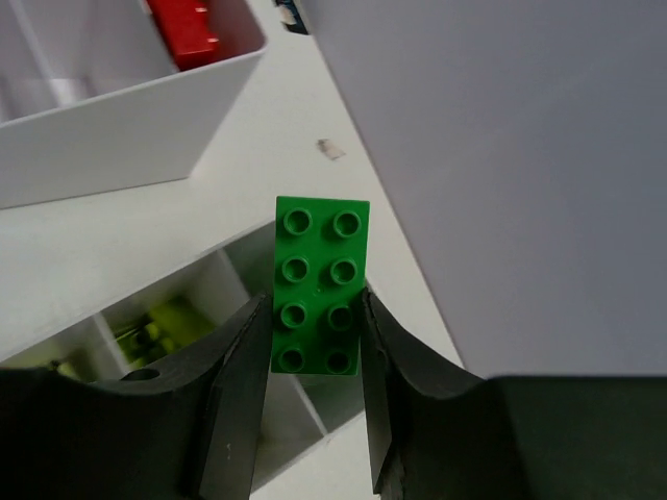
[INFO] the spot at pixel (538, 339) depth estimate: 344 millimeters.
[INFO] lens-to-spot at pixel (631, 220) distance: 280 millimeters.
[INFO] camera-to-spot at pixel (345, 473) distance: 292 millimeters.
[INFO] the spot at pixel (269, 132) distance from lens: 378 millimeters.
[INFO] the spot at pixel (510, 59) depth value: 321 millimeters.
